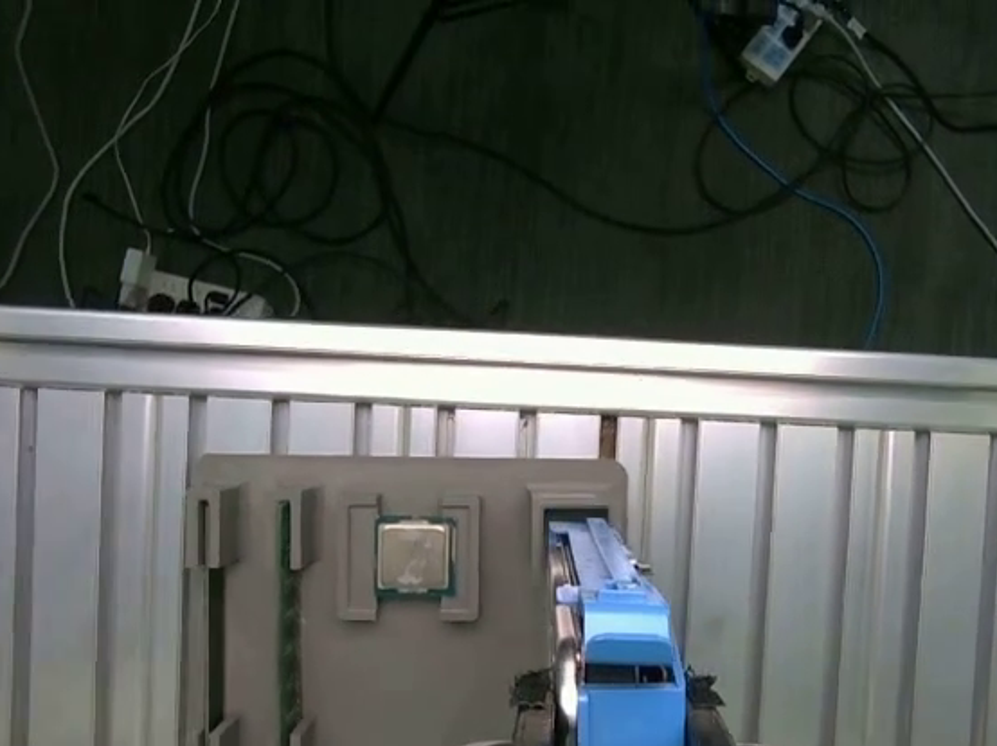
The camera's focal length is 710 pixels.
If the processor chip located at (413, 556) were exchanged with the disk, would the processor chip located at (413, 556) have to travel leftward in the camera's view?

no

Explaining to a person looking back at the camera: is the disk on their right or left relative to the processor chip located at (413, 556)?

left

